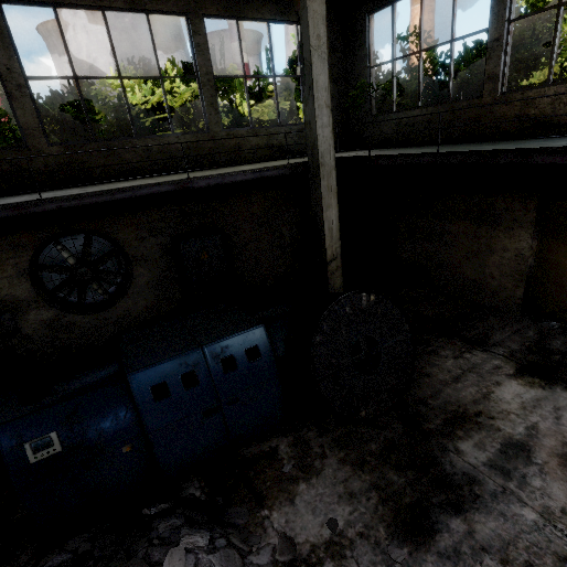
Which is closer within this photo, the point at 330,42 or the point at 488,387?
the point at 488,387

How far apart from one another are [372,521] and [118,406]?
365 cm

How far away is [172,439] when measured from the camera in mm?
5061

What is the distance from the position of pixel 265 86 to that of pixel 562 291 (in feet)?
43.5

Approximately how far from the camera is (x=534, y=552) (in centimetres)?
373

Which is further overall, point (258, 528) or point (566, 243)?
point (566, 243)

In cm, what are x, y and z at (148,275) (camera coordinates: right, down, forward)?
(-368, -20, 992)

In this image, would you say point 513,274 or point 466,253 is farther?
point 466,253

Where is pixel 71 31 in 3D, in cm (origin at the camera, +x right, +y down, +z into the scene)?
(-3649, -4343, 6460)

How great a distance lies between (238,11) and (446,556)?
11883 mm

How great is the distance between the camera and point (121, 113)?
1496 centimetres

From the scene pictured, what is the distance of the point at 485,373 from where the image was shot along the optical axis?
21.7ft

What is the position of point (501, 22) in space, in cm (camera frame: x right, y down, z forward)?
(449, -533, 719)

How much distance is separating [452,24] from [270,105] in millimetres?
7650

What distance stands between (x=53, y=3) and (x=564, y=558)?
40.7ft

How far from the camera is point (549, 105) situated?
6810 mm

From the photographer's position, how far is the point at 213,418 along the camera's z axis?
5317mm

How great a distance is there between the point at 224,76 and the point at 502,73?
669 centimetres

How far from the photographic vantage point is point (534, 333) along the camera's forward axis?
25.1 ft

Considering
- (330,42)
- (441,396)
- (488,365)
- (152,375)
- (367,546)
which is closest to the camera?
(367,546)

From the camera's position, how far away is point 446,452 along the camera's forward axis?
5.09 meters

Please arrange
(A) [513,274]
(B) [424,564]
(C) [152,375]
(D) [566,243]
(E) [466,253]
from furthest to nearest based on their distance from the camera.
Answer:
(E) [466,253], (A) [513,274], (D) [566,243], (C) [152,375], (B) [424,564]

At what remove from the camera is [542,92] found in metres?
6.87
